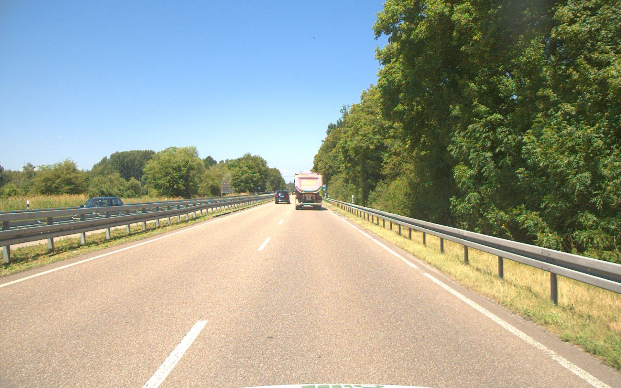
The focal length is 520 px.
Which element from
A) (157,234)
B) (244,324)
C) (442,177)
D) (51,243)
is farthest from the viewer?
(442,177)

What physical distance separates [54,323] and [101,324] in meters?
0.52

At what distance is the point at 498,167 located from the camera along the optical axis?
1906 centimetres

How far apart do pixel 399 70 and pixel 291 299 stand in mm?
18566

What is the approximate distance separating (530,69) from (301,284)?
11998 mm

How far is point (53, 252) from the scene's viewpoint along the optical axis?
13241mm

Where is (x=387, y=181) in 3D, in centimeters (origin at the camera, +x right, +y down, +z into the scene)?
(636, -77, 4607)

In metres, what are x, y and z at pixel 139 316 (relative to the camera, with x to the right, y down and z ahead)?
(-2.19, 1.49, 6.50)

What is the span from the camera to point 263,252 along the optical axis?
1386 cm

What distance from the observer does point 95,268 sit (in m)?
10.6

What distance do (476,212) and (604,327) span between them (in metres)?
12.8

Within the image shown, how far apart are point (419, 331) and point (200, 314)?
8.94ft

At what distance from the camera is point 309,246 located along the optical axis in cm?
1549

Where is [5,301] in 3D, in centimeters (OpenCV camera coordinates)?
(-440, 150, 740)

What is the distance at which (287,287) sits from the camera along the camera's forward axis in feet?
28.5

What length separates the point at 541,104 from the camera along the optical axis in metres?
13.5

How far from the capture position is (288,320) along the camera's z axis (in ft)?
20.9

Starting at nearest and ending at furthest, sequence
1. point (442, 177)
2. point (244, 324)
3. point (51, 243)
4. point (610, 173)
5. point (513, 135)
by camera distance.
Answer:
point (244, 324), point (610, 173), point (51, 243), point (513, 135), point (442, 177)

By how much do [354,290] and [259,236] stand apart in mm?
10648

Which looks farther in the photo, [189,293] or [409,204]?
[409,204]

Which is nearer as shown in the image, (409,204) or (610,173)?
(610,173)

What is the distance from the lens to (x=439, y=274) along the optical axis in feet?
33.7

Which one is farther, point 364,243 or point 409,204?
point 409,204
